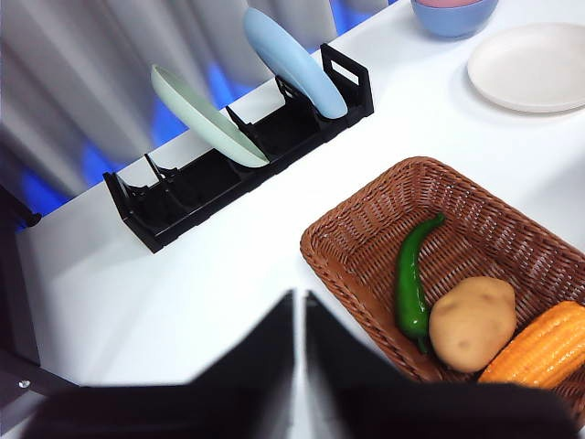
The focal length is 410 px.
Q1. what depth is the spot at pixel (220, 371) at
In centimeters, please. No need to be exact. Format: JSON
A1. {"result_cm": 8}

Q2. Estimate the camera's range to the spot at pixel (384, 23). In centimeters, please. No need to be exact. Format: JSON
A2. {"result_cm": 83}

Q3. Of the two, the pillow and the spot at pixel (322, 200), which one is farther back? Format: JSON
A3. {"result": null}

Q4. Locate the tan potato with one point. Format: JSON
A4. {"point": [473, 322]}

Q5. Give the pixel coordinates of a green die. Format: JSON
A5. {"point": null}

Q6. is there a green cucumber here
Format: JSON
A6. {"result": true}

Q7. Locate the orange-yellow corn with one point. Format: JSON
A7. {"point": [541, 346]}

